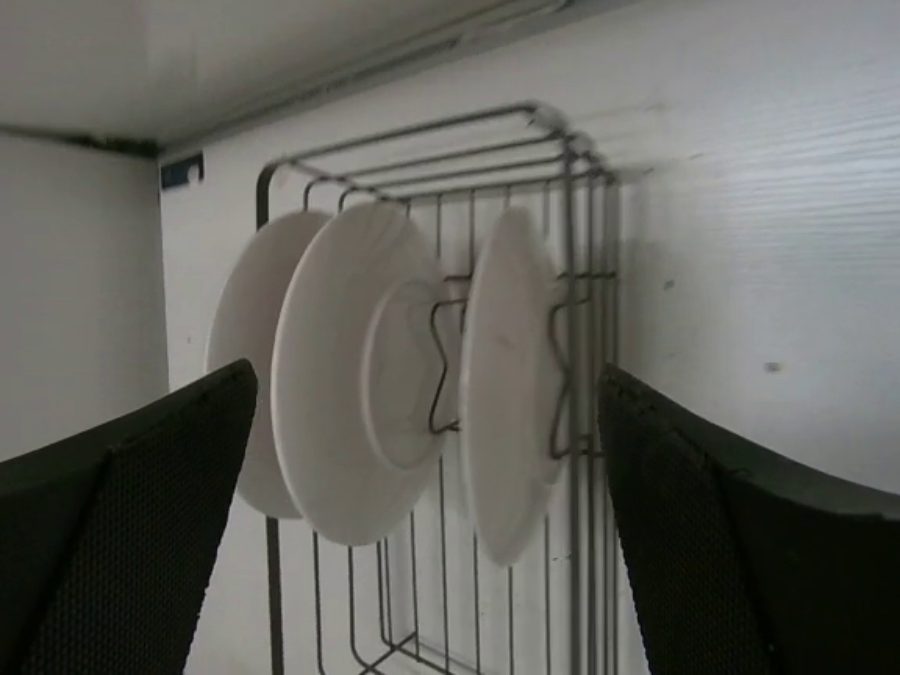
Determine whether the dish rack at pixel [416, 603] is within 0.25 metres of the end-effector fingertips. True or false?
false
